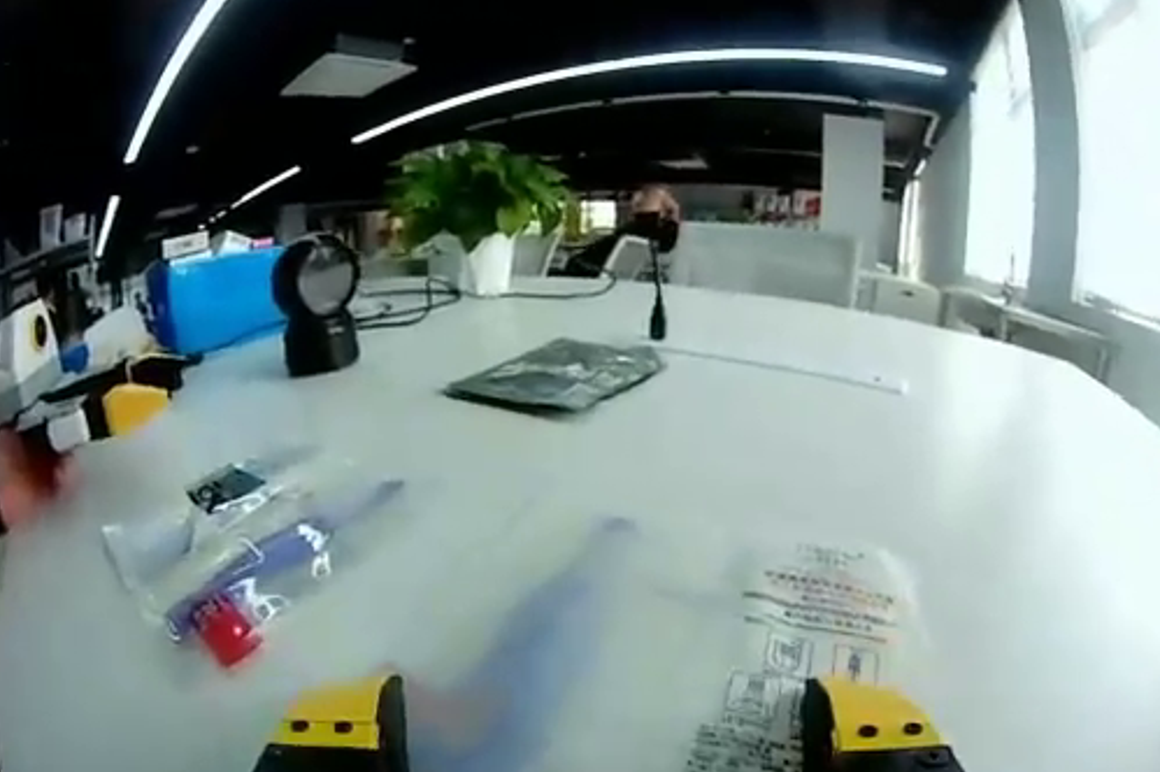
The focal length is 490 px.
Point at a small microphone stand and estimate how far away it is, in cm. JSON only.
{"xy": [659, 308], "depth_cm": 49.3}
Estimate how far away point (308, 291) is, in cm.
37.5
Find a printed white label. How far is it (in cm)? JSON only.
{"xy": [782, 738], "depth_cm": 10.8}
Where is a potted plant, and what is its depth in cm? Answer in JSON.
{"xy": [475, 215], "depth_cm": 79.3}
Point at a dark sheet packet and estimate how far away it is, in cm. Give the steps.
Pixel: (554, 373)
Endpoints: (468, 375), (654, 375)
Apparent size = 654 - 468 = 186 px
Physical size ≈ 14.8 cm
Distance = focal length * physical size / apparent size = 490 * 14.8 / 186 = 39.0 cm
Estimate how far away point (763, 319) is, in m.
0.667
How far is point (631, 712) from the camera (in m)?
0.117
